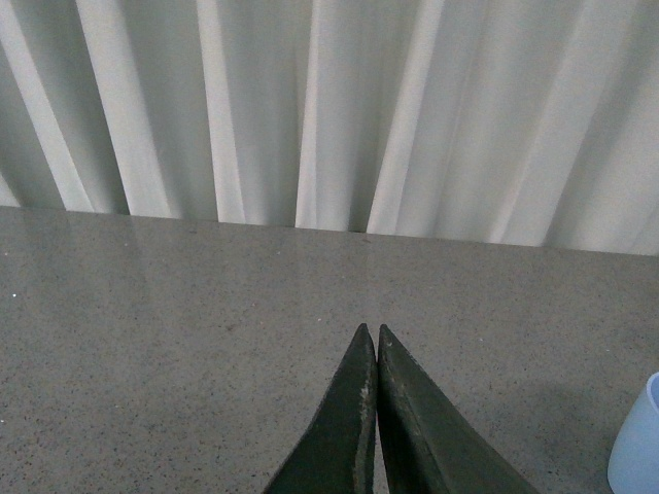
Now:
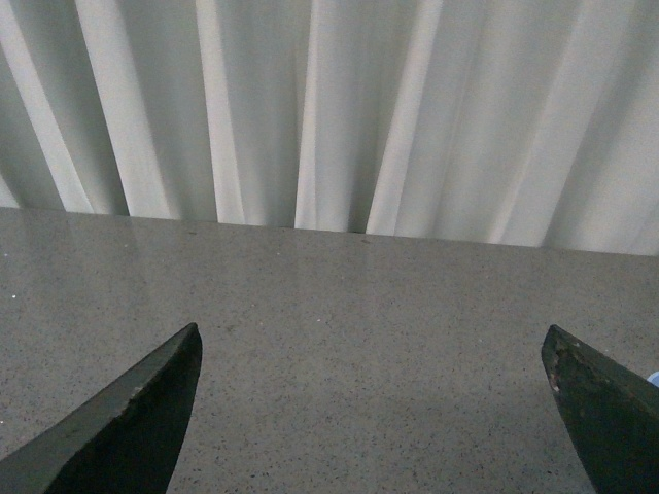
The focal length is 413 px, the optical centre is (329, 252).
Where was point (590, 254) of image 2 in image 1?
[591, 254]
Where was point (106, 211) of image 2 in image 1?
[106, 210]
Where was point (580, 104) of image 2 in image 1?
[581, 104]
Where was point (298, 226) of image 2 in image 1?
[298, 226]
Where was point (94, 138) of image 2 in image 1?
[94, 137]
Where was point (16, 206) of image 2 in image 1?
[17, 205]
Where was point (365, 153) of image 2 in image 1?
[365, 153]
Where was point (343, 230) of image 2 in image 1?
[344, 229]
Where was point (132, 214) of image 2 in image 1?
[132, 213]
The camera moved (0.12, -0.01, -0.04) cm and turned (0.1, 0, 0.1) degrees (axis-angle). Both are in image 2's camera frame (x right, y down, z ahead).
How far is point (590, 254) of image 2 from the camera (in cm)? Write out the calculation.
In image 1: (591, 254)
Lens distortion: small
Corrected for the turn = (591, 254) rotated by (-0.1, 0, -0.1) degrees = (591, 254)
Disparity in x = 591 - 590 = 1 px, too small to triangulate
Estimated depth ~ 64.8 cm
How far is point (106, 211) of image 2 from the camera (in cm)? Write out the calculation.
In image 1: (106, 210)
Lens distortion: small
Corrected for the turn = (106, 210) rotated by (-0.1, 0, -0.1) degrees = (106, 211)
Disparity in x = 106 - 106 = 0 px, too small to triangulate
Estimated depth ~ 72.1 cm
